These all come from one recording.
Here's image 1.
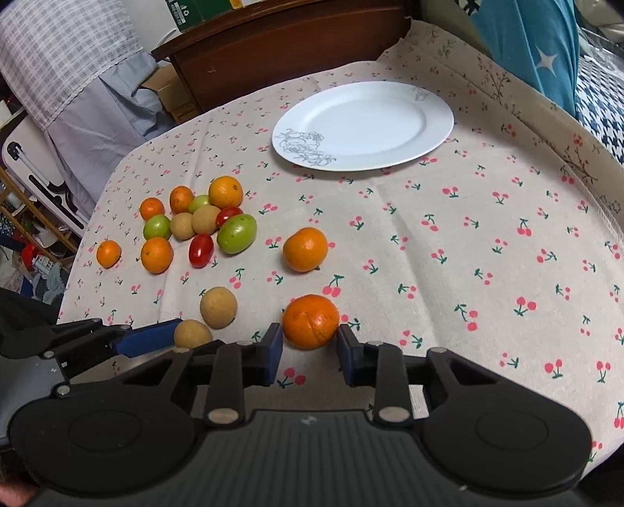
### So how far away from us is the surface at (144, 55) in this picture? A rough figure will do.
Approximately 57 centimeters

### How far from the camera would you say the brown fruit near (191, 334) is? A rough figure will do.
Approximately 18 centimeters

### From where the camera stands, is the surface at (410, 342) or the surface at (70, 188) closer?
The surface at (410, 342)

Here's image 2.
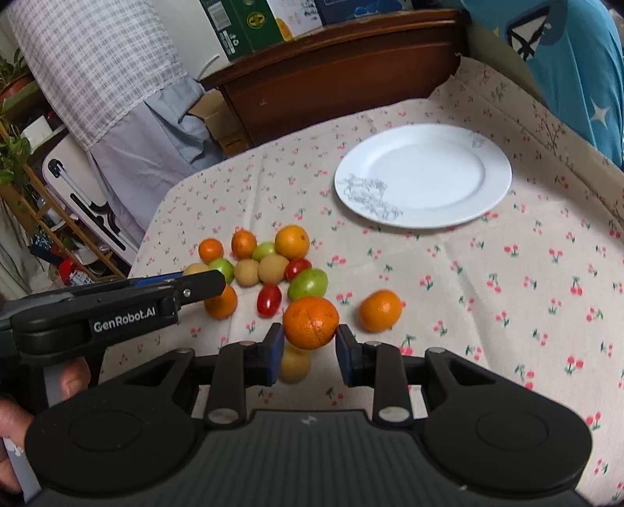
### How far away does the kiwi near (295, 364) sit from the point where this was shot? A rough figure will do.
Approximately 19 centimeters

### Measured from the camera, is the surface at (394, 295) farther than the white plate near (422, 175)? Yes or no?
No

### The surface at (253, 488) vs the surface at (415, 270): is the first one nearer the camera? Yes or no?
Yes

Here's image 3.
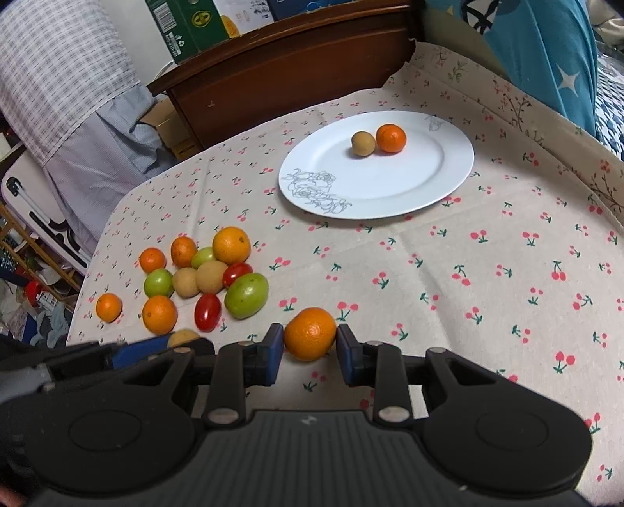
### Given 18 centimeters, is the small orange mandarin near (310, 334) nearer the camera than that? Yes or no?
Yes

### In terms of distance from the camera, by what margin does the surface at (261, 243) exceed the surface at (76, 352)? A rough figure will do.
Approximately 12 centimeters

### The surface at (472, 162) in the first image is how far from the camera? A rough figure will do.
Approximately 22 centimeters

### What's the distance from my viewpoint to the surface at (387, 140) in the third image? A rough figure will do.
Approximately 27 centimeters

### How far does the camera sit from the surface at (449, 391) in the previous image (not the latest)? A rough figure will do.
Approximately 6 centimeters

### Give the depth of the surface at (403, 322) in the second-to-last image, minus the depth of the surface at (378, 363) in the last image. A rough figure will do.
12 centimeters

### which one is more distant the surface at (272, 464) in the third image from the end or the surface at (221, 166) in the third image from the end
The surface at (221, 166) in the third image from the end

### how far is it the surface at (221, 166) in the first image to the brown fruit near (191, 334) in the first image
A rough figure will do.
Approximately 23 centimeters

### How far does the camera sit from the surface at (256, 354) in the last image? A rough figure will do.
Approximately 10 centimeters

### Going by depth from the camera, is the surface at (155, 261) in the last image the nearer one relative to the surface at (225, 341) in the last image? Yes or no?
No

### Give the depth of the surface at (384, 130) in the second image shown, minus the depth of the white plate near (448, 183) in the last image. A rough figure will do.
18 centimeters

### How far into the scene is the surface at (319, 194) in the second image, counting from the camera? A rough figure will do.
Approximately 35 centimeters

